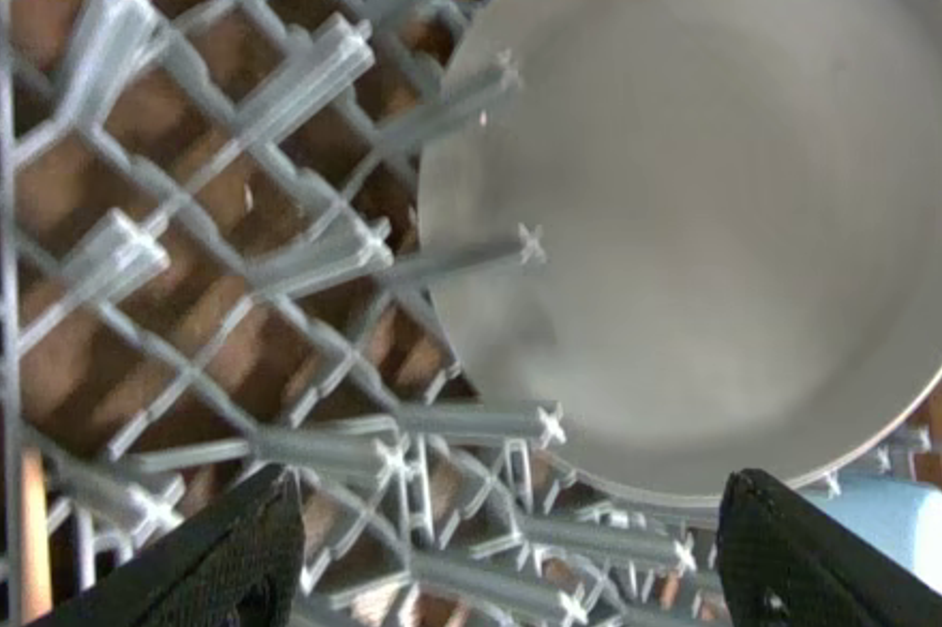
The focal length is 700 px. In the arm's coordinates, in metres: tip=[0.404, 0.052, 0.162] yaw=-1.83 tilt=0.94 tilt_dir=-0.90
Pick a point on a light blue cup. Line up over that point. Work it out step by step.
Light blue cup: at (895, 514)
Spot straight below the gripper: (191, 465)
Error right in the image ≈ 0.296 m
Error up in the image ≈ -0.023 m
Image right, in the arm's axes = (cos(yaw), sin(yaw)) = (cos(-1.83), sin(-1.83)) = (-0.256, -0.967)
Image up, in the arm's axes = (-sin(yaw), cos(yaw)) = (0.967, -0.256)
Move = error right * image right + error up * image up = 0.296 * (-0.256, -0.967) + (-0.023) * (0.967, -0.256) = (-0.098, -0.280) m
Goal = tip + move = (0.404, 0.052) + (-0.098, -0.280) = (0.306, -0.228) m
Distance to move = sqrt((-0.098)^2 + (-0.280)^2) = 0.297 m
Lined up already (within 0.02 m)? 0.297 >= 0.02, so no
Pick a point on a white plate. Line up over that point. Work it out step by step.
White plate: at (743, 150)
Spot straight below the gripper: (191, 465)
Error right in the image ≈ 0.139 m
Error up in the image ≈ 0.107 m
Image right, in the arm's axes = (cos(yaw), sin(yaw)) = (cos(-1.83), sin(-1.83)) = (-0.256, -0.967)
Image up, in the arm's axes = (-sin(yaw), cos(yaw)) = (0.967, -0.256)
Move = error right * image right + error up * image up = 0.139 * (-0.256, -0.967) + 0.107 * (0.967, -0.256) = (0.068, -0.162) m
Goal = tip + move = (0.404, 0.052) + (0.068, -0.162) = (0.472, -0.110) m
Distance to move = sqrt(0.068^2 + (-0.162)^2) = 0.176 m
Lined up already (within 0.02 m)? 0.176 >= 0.02, so no
